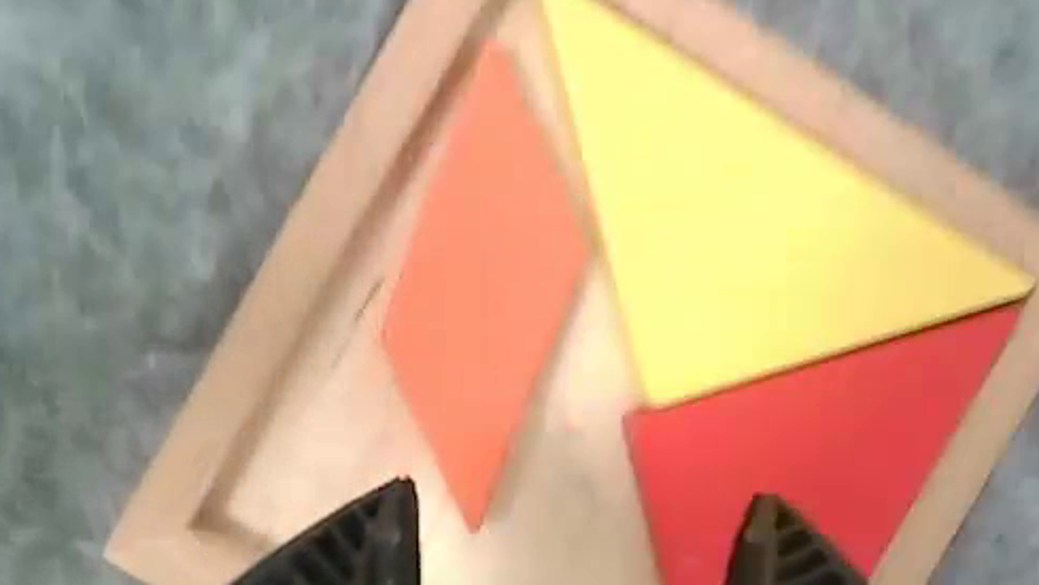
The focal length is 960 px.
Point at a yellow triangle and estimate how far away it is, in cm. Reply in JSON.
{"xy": [761, 256], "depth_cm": 15.8}
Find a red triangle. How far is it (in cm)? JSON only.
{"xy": [846, 432], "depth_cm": 16.1}
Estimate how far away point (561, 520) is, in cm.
16.5
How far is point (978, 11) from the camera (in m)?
0.168
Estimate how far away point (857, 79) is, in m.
0.167
